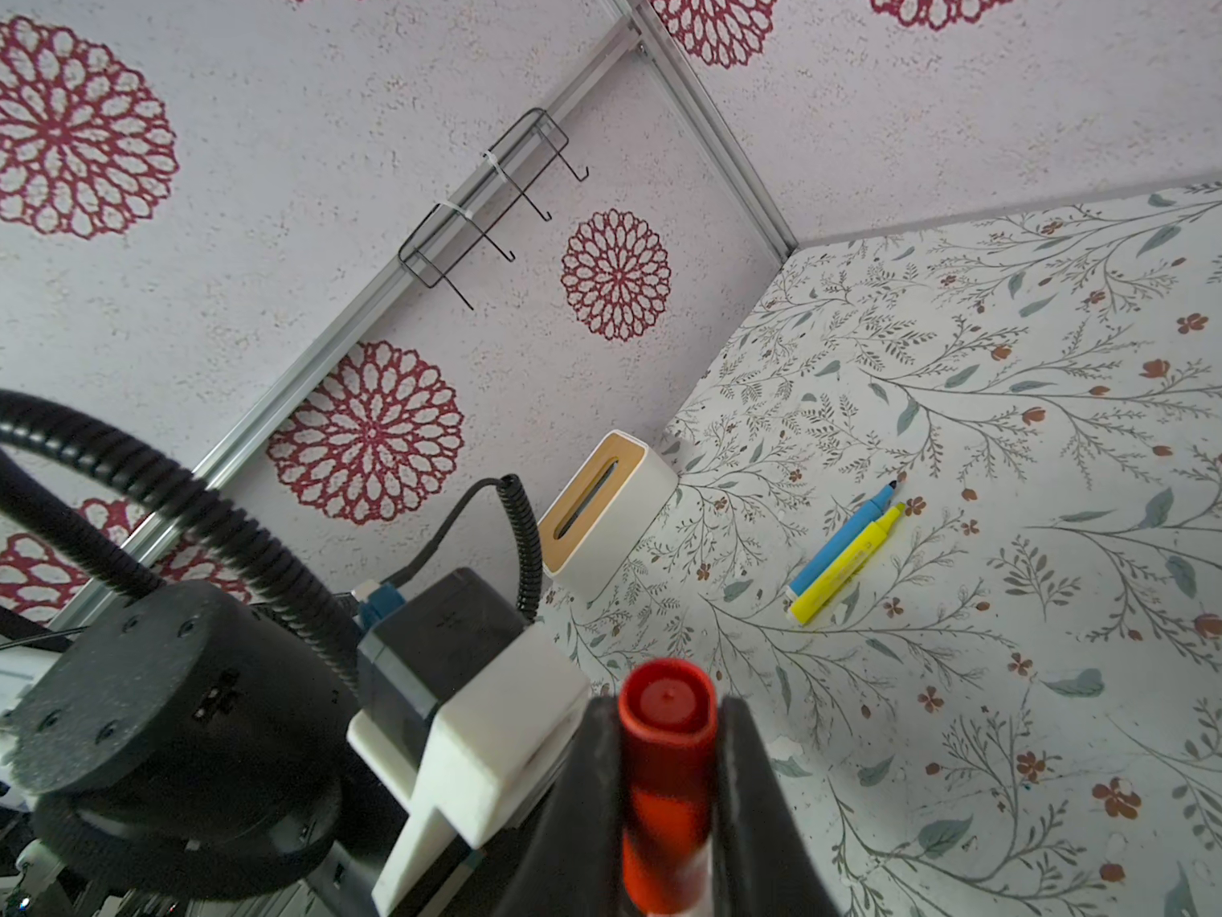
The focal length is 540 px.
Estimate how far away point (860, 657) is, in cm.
37.7
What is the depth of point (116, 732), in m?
0.140
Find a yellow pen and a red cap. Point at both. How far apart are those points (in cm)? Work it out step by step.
Yellow pen: at (876, 533), depth ≈ 41.6 cm
Red cap: at (667, 704), depth ≈ 8.0 cm
Difference across the image ≈ 16.5 cm
Depth difference = 41.6 - 8.0 = 33.6 cm
Distance = sqrt(difference across the image^2 + depth difference^2) = sqrt(16.5^2 + 33.6^2) = 37.4 cm
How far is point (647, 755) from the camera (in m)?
0.075
